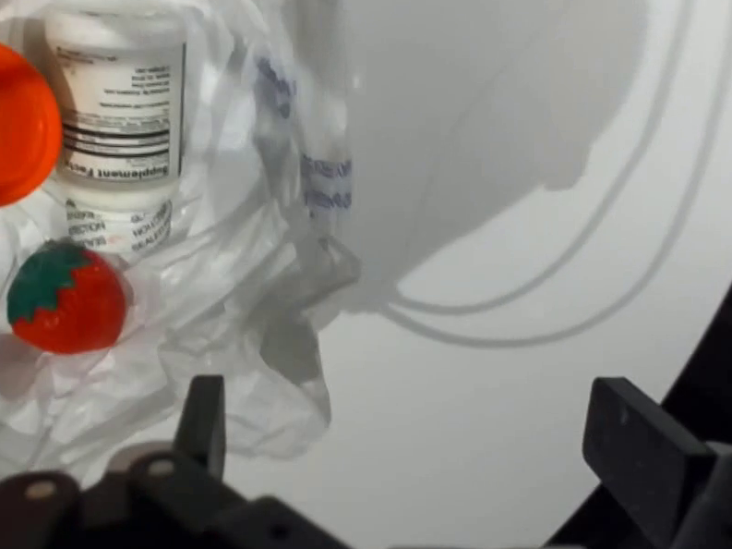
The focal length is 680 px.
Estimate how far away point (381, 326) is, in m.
0.391
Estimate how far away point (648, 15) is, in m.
0.326
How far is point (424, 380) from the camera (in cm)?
42.7
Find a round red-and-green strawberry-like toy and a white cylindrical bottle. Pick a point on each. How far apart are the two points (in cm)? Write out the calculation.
Round red-and-green strawberry-like toy: at (66, 296), depth ≈ 27.6 cm
White cylindrical bottle: at (115, 42), depth ≈ 22.2 cm
Offset in the image plane ≈ 8.9 cm
Depth offset = 27.6 − 22.2 = 5.4 cm
Straight-line distance = √(offset in the image plane² + depth offset²) = √(8.9² + 5.4²) = 10.4 cm
